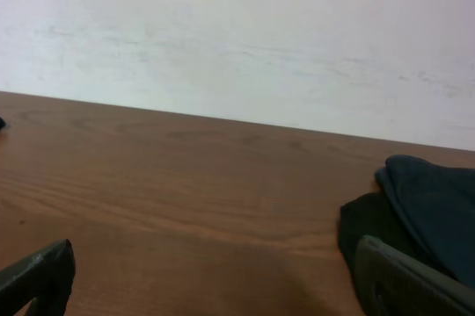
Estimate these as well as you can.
you're the gripper. is the navy garment @ (x=442, y=197) less than 90 centimetres from your fingertips? True or false? Answer: True
